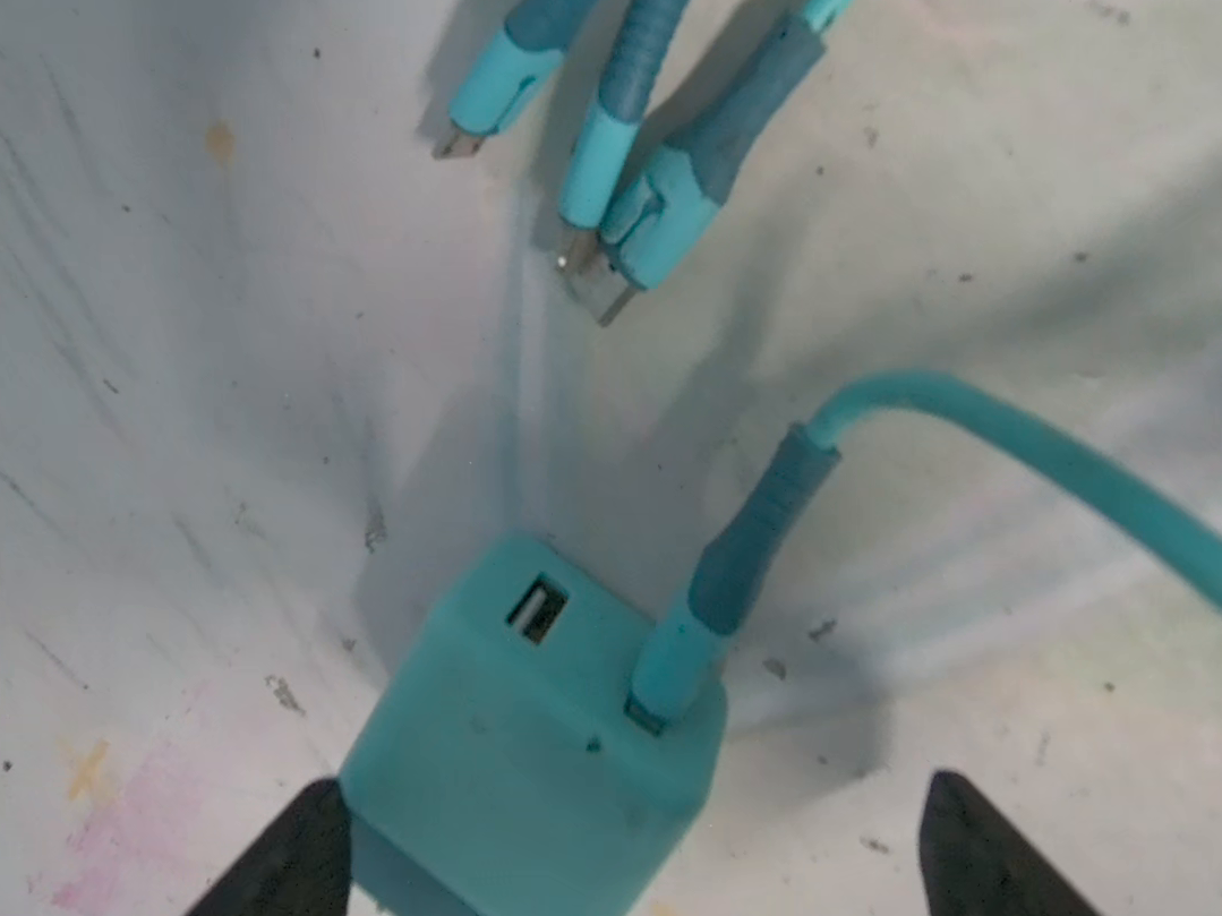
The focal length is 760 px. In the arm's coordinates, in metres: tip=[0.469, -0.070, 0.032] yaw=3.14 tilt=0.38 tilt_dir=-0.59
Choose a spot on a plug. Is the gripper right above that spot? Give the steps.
Plug: pixel (536, 770)
Going straight down, the gripper lands at: (621, 813)
Error right in the image ≈ -0.010 m
Error up in the image ≈ 0.007 m
Image right, in the arm's axes = (cos(yaw), sin(yaw)) = (cos(3.14), sin(3.14)) = (-1.000, 0.002)
Image up, in the arm's axes = (-sin(yaw), cos(yaw)) = (-0.002, -1.000)
Move = error right · image right + error up · image up = -0.010 · (-1.000, 0.002) + 0.007 · (-0.002, -1.000) = (0.010, -0.007) m
New position = tip + move = (0.469, -0.070) + (0.010, -0.007) = (0.479, -0.077) m
Length of the move = √(0.010² + (-0.007)²) = 0.012 m
Lined up (within 0.02 m)? 0.012 < 0.02, so yes
